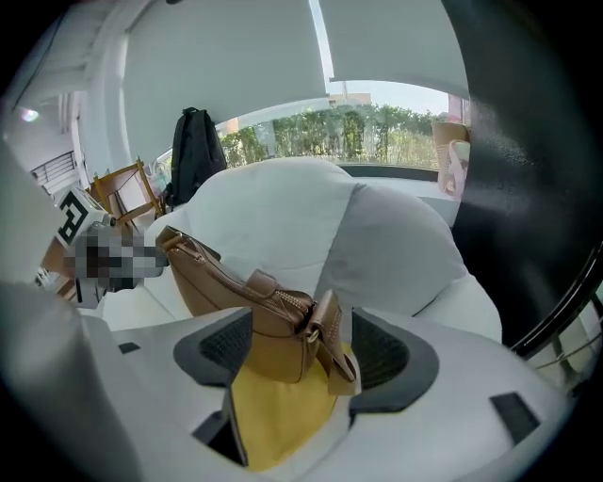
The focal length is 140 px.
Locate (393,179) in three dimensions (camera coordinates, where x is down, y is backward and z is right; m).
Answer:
(-0.268, -0.556, 0.427)

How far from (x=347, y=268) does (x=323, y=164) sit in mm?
231

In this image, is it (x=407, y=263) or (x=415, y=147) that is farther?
(x=415, y=147)

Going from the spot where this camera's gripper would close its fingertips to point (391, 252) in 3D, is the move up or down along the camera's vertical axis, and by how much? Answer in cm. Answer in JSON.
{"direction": "up", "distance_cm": 2.9}

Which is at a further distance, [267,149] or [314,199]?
[267,149]

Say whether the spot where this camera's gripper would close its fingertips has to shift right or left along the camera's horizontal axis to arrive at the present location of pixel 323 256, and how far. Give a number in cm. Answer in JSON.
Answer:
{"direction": "right", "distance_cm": 5.4}

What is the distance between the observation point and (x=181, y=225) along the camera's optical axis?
13.39 inches

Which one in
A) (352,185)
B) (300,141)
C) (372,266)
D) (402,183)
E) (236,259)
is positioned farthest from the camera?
(300,141)

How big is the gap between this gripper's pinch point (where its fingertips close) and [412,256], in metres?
0.195

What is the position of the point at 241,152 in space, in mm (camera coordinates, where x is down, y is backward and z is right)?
(-531, -773, -371)

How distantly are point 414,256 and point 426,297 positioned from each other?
6.9cm

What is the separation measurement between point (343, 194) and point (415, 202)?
5.46 inches

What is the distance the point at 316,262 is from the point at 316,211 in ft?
0.346

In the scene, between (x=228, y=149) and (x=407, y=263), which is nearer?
(x=407, y=263)

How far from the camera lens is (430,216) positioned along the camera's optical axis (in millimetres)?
185

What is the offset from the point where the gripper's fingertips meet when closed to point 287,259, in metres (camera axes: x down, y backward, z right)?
(-0.006, -0.193, -0.021)

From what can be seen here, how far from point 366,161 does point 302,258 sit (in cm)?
63.6

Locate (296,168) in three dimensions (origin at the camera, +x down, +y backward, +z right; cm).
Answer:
(-15.6, -29.9, -1.0)

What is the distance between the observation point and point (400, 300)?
0.609 ft

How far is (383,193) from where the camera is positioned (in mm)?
235

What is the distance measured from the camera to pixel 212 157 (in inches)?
21.65

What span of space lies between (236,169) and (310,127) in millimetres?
512

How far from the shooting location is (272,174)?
31.6cm

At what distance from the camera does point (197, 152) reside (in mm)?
516

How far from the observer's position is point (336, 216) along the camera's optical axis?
28.1cm

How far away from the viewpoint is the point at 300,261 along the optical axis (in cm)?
29.4

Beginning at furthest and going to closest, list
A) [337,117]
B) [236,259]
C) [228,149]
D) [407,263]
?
[228,149]
[337,117]
[236,259]
[407,263]
